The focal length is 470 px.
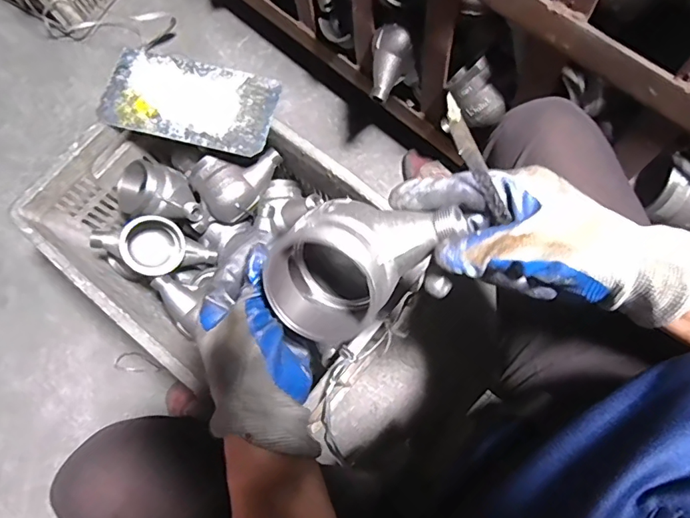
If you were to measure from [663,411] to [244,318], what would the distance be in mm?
244

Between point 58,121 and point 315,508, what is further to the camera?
point 58,121

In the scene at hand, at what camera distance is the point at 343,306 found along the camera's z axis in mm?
353

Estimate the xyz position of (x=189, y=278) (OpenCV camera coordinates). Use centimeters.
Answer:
(-24.2, 3.1, 75.7)

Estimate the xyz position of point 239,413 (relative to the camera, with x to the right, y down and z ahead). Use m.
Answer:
(-0.064, 0.095, 0.290)

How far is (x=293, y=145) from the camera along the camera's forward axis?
647 millimetres

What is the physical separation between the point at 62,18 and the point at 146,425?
0.97 m

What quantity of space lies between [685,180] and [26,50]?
4.006 feet

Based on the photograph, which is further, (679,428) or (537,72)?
(537,72)

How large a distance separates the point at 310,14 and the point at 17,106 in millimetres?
641

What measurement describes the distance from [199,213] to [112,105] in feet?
0.60

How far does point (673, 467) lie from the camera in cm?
19.0

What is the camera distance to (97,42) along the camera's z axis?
1.04 meters

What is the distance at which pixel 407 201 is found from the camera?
315 mm

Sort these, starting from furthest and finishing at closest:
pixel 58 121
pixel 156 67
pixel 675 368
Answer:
pixel 58 121, pixel 156 67, pixel 675 368

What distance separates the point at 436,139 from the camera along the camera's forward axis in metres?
0.78

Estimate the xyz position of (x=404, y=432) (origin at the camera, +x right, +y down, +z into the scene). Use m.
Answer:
(0.099, 0.290, 0.769)

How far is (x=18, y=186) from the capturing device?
949 mm

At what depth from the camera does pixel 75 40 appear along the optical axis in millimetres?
1050

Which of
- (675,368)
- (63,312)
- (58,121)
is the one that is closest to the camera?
(675,368)

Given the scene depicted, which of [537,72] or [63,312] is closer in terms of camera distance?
[537,72]

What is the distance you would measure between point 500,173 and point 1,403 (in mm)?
921

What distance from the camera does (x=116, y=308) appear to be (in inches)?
23.12
